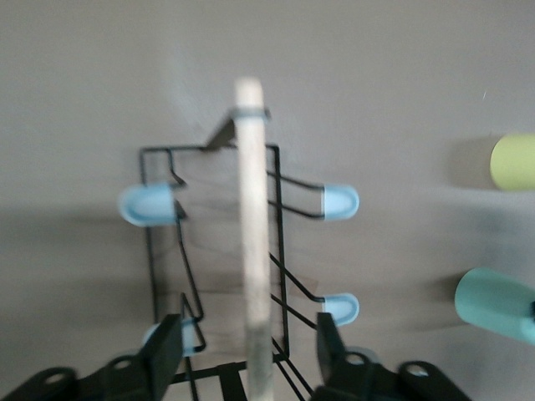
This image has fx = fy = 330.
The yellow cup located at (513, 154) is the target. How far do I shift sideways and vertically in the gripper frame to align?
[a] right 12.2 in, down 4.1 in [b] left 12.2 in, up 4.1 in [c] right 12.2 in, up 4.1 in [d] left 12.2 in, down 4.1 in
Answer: c
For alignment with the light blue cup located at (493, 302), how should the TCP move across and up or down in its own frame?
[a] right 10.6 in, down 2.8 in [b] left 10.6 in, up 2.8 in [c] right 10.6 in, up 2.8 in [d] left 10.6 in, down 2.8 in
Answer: a
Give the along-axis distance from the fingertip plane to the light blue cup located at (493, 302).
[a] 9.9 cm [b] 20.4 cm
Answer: b
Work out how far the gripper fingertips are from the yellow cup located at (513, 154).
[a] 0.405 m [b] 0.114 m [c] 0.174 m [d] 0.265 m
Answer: a
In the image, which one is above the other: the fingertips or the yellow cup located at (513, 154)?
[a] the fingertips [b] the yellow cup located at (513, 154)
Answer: b
